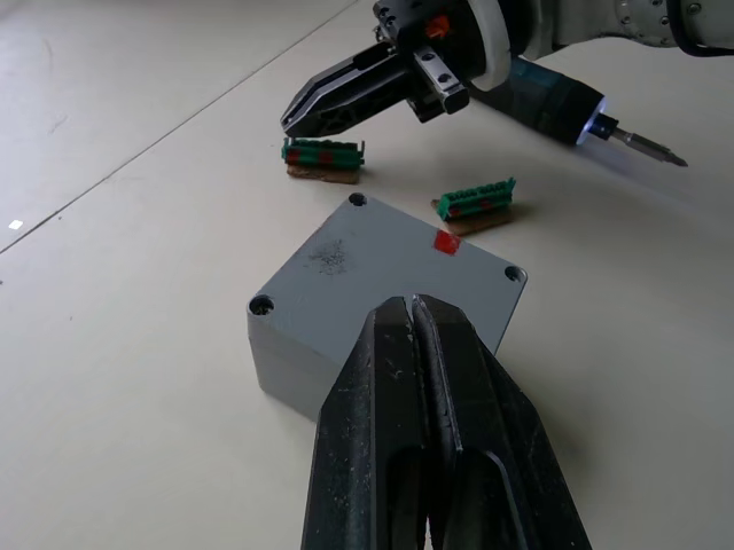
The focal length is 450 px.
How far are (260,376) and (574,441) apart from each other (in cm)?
13.3

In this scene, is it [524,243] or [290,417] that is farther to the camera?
[524,243]

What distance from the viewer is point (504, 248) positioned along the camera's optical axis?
25.4 cm

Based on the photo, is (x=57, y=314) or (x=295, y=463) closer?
(x=295, y=463)

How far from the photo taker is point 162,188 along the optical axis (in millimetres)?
251

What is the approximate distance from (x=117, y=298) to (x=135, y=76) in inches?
7.54

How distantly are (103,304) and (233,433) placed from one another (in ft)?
0.29

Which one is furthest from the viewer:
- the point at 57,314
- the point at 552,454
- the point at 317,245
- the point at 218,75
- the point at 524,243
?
the point at 218,75

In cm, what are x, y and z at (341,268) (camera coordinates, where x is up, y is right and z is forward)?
(0.2, -0.9, 16.2)

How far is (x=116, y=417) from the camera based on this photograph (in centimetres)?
17.2

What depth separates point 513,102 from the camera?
319 mm

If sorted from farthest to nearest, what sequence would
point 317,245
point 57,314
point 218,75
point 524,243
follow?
point 218,75 → point 524,243 → point 57,314 → point 317,245

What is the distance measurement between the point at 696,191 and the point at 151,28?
1.393 ft

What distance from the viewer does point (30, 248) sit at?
21.5 centimetres

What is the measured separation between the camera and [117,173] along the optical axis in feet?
0.83

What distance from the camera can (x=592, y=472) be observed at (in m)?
0.18

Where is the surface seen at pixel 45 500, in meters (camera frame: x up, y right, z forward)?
(-0.078, -0.110, 0.152)

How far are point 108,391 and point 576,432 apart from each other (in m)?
0.19

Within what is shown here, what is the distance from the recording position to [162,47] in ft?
1.11

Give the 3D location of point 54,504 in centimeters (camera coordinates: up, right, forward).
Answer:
(-7.9, -10.7, 15.2)

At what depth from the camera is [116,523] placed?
15.1cm

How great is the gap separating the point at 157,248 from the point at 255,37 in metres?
0.23
